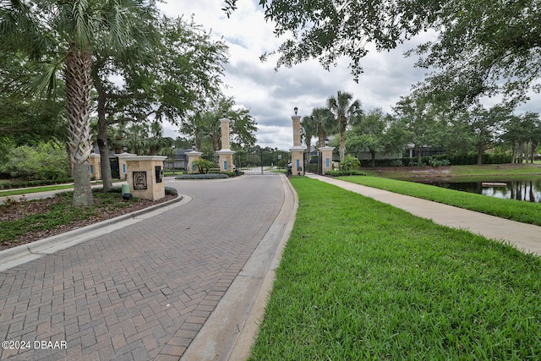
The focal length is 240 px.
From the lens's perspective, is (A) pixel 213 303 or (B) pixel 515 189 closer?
(A) pixel 213 303

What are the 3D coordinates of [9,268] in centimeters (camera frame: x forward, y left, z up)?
(389, 414, -140)

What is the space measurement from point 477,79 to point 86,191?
12.1m

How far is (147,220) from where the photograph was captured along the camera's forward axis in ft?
23.2

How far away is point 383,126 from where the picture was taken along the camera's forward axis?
34250 mm

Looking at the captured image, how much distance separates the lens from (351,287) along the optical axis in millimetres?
2703

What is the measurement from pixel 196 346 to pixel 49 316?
177cm

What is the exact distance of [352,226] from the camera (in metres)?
5.11

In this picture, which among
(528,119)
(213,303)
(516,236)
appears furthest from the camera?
(528,119)

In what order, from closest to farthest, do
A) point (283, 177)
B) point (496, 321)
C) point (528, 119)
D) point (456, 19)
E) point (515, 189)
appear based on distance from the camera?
point (496, 321) → point (456, 19) → point (515, 189) → point (283, 177) → point (528, 119)

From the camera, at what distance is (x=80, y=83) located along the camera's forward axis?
7770 millimetres

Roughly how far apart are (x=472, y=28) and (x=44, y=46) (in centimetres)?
1129

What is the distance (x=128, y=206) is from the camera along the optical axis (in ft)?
27.6

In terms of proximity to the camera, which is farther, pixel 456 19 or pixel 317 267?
pixel 456 19

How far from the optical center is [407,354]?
71.4 inches

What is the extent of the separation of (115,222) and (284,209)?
4.99 meters

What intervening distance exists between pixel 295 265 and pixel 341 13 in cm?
488

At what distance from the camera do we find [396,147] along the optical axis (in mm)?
33219

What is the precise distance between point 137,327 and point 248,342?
118 centimetres

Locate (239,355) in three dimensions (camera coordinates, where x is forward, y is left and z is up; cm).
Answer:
(201, 25, -143)

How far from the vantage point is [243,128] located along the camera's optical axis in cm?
3406

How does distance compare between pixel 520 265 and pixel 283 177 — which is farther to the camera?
pixel 283 177

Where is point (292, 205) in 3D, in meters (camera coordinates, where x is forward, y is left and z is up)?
(9.10, -0.80, -0.91)
